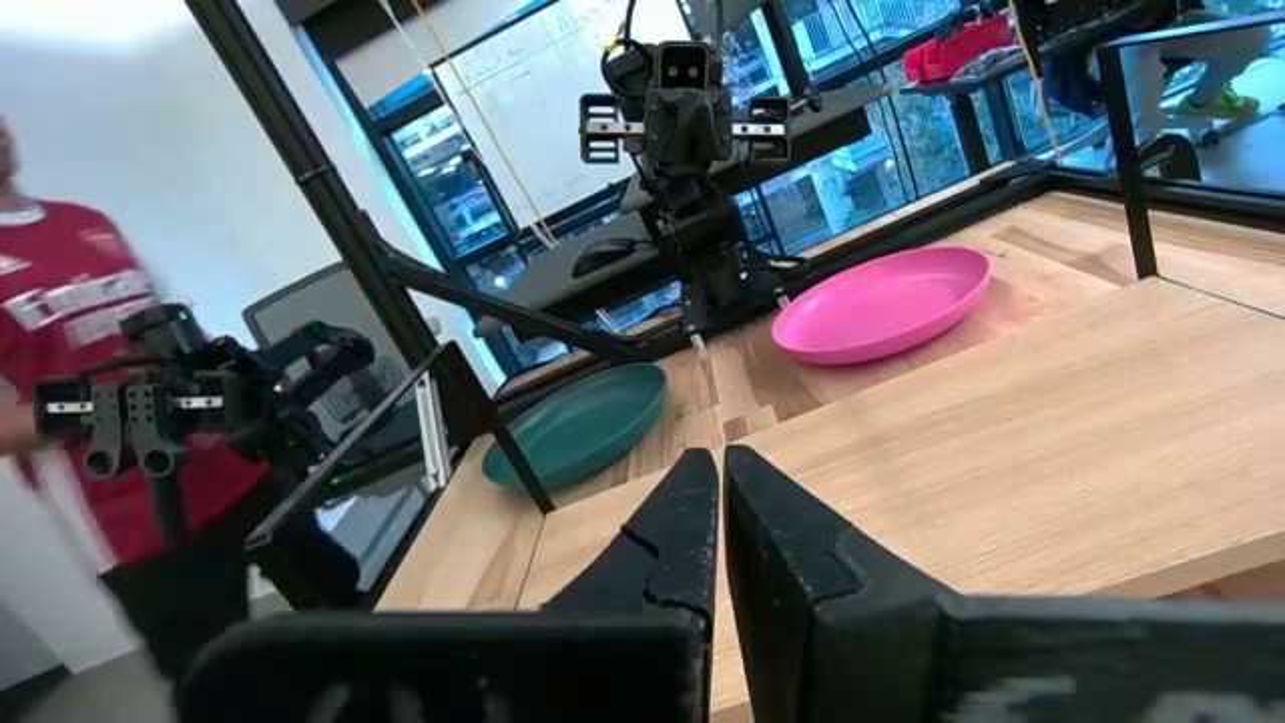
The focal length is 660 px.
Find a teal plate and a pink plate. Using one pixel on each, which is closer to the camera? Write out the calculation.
Teal plate: at (587, 424), depth ≈ 68.3 cm
Pink plate: at (894, 302), depth ≈ 62.0 cm
Depths: 62.0 < 68.3
Closer: pink plate
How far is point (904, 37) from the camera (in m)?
3.262
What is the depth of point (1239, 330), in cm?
30.3
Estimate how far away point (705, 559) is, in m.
0.068
